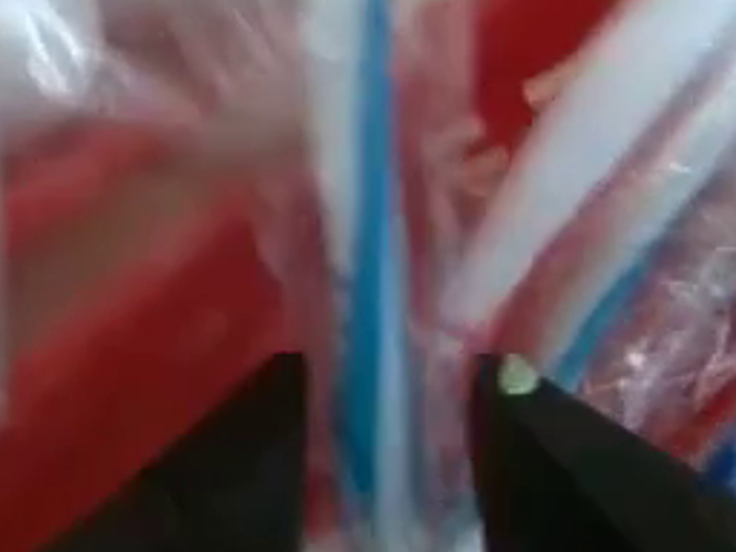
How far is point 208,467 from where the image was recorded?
0.07 meters

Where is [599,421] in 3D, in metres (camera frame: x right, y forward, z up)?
(0.021, 0.088, -0.013)

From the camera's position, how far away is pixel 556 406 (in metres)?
0.09

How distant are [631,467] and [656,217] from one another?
0.05 meters

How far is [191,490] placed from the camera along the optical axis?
0.07m

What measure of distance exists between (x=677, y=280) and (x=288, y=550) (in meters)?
0.07

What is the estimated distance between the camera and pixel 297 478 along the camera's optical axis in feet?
0.27

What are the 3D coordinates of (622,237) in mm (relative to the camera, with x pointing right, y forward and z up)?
(32, 120, 5)

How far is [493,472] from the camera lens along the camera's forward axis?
94 millimetres

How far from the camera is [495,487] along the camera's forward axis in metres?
0.09

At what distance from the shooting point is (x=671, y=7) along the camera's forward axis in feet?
0.39

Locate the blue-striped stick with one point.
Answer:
(369, 286)

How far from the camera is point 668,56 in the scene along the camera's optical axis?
11.8cm
